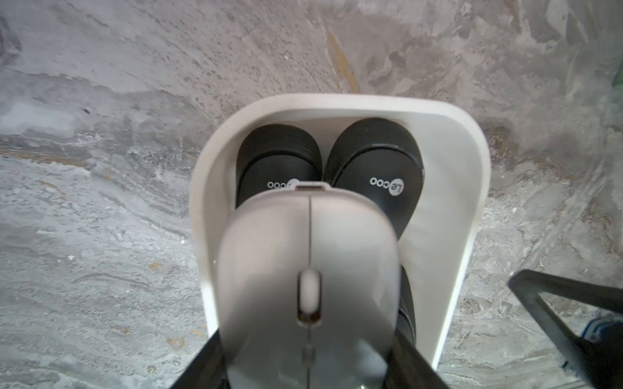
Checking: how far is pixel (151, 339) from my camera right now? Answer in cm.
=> 18.3 centimeters
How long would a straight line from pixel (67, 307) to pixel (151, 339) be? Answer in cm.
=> 6.2 centimeters
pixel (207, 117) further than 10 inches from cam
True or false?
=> false
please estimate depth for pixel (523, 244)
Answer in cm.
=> 25.1 centimeters
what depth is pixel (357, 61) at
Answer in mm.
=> 150 millimeters
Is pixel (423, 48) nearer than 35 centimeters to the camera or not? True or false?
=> true
